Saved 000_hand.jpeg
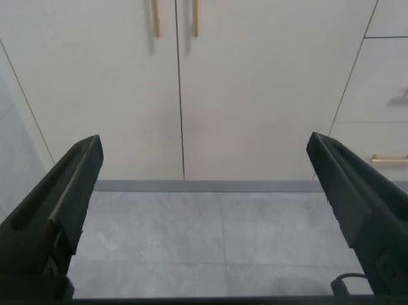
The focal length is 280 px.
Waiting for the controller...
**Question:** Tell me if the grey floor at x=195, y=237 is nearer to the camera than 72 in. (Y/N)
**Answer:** Y

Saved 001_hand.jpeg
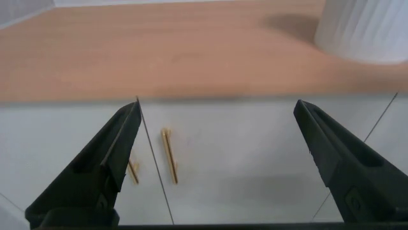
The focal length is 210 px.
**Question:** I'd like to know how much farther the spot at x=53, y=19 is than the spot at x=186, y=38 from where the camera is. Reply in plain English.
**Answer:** Along the optical axis, the spot at x=53, y=19 is offset behind the spot at x=186, y=38 by 5.9 in.

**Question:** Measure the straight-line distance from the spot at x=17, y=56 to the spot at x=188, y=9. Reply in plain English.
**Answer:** Measured point to point, the spot at x=17, y=56 and the spot at x=188, y=9 are 17.9 in apart.

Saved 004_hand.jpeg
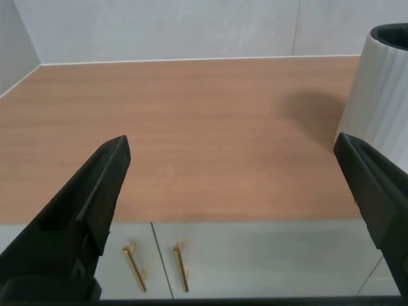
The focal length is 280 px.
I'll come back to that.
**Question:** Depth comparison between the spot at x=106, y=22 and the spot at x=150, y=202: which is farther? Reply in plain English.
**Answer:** As for the spot at x=106, y=22 and the spot at x=150, y=202, the farther away is the spot at x=106, y=22.

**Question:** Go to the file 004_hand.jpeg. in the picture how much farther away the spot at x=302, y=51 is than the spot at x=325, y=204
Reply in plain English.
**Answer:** Taking the spot at x=325, y=204 as the reference, the spot at x=302, y=51 is farther away by 16.4 in.

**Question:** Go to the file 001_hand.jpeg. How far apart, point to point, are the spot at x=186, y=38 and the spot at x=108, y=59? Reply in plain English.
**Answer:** Taking depth into account, the spot at x=186, y=38 and the spot at x=108, y=59 are 6.3 in apart.

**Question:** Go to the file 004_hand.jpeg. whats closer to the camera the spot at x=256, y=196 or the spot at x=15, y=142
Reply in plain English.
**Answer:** Of the spot at x=15, y=142 and the spot at x=256, y=196, the one nearer the lens is the spot at x=256, y=196.

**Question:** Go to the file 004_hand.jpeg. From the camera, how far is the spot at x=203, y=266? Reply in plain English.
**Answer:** The distance from the camera to the spot at x=203, y=266 is 19.6 in.

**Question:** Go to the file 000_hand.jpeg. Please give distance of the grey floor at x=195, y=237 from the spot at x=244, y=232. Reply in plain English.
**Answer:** Going straight from the grey floor at x=195, y=237 to the spot at x=244, y=232 covers 6.2 in.

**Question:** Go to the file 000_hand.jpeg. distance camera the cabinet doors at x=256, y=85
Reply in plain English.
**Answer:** The cabinet doors at x=256, y=85 lies at roughly 27.2 in from the camera.

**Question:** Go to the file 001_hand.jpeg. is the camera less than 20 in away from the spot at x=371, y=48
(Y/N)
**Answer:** Y

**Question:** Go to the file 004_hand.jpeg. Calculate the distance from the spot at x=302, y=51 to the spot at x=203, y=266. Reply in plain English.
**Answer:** The Euclidean distance from the spot at x=302, y=51 to the spot at x=203, y=266 measures 26.2 in.

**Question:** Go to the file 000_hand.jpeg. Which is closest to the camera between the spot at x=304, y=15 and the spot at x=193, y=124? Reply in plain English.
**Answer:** Comparing how far the spot at x=304, y=15 and the spot at x=193, y=124 are from the camera, the nearer is the spot at x=304, y=15.

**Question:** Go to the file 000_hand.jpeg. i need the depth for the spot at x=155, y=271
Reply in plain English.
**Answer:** The distance between the lens and the spot at x=155, y=271 is 30.8 in.

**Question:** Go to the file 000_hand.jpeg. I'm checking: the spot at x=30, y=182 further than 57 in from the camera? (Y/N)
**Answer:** N

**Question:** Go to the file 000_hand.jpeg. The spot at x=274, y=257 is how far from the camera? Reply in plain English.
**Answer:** The range from the camera to the spot at x=274, y=257 is 32.8 in.

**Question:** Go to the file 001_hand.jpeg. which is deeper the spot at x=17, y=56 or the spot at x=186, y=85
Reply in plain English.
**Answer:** Comparing the spot at x=17, y=56 with the spot at x=186, y=85, the object at greater depth is the spot at x=17, y=56.

